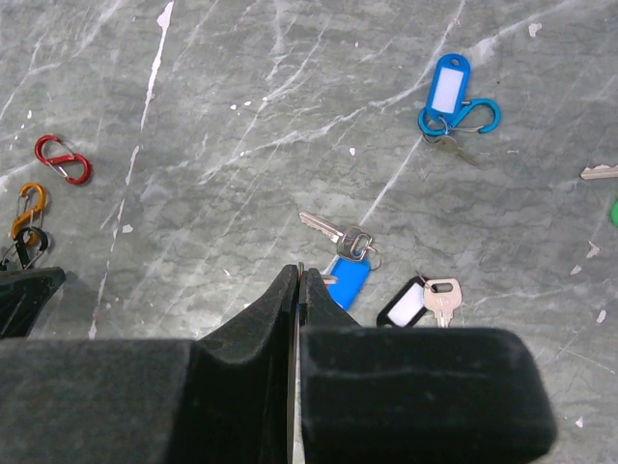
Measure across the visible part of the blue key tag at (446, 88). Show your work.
Real size ≈ 2.2 cm
Endpoints: (432, 84), (464, 93)
Size in pixels = √((464 - 432)² + (93 - 84)²) = 33 px
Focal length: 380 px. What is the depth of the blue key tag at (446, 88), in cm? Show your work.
Distance = focal length × real size / size in pixels = 380 × 2.2 / 33 = 25.3 cm
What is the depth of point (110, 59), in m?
0.294
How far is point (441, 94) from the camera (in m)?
0.243
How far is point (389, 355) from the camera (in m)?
0.040
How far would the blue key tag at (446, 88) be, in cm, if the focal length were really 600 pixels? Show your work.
Distance = focal length × real size / size in pixels = 600 × 2.2 / 33 = 40.0 cm
